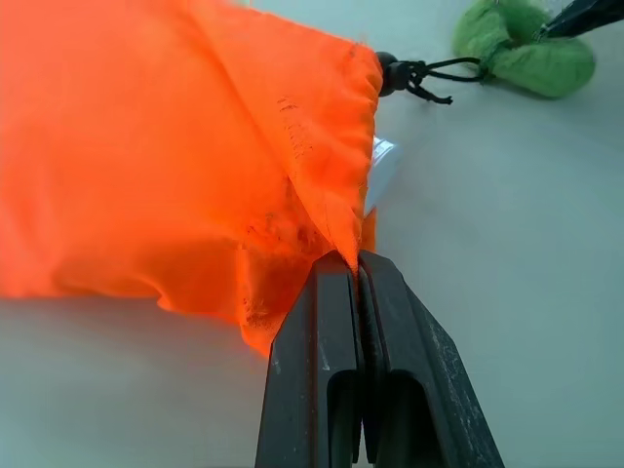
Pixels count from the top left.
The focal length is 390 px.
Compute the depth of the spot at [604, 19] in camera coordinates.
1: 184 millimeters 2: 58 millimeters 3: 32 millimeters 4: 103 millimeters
1
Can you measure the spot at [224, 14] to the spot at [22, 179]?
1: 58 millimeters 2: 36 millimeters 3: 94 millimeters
3
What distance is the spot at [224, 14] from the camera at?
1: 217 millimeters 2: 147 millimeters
2
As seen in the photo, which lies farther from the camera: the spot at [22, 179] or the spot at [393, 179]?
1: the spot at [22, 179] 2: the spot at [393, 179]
2
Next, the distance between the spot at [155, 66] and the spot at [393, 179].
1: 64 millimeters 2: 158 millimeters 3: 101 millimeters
3
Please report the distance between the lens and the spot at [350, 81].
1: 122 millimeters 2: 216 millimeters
1
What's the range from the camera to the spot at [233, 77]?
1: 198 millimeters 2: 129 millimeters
2
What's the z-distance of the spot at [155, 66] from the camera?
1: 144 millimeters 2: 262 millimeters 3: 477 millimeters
1
